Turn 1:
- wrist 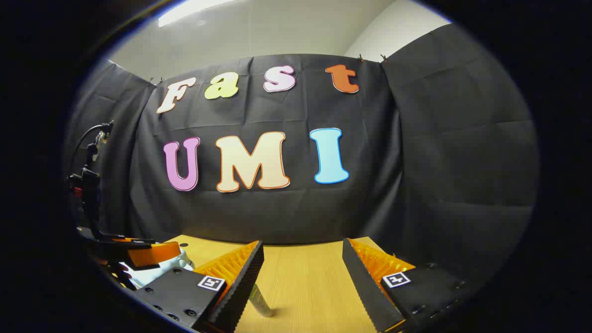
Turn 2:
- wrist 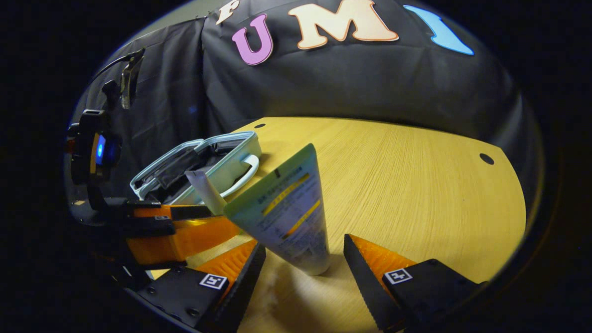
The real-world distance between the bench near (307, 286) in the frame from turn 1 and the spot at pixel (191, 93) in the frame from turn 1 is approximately 132.8 centimeters.
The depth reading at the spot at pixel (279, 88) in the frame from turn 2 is 63.6 centimeters.
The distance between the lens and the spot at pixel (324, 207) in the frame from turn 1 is 73.3 centimeters.
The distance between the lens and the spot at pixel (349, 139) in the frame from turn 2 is 41.6 centimeters.
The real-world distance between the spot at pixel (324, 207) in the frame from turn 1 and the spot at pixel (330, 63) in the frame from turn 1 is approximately 106.2 centimeters.
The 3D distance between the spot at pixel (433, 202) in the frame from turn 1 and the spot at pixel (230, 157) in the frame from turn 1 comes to 107.1 centimeters.
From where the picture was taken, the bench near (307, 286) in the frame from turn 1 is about 37.8 centimeters away.
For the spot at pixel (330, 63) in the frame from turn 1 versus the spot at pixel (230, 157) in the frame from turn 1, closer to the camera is the spot at pixel (230, 157) in the frame from turn 1.
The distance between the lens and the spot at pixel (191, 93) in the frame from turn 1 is 80.8 centimeters.
